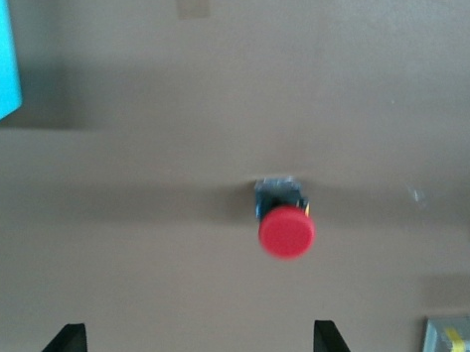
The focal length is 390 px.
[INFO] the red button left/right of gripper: right
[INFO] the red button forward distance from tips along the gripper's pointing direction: 3.9 inches
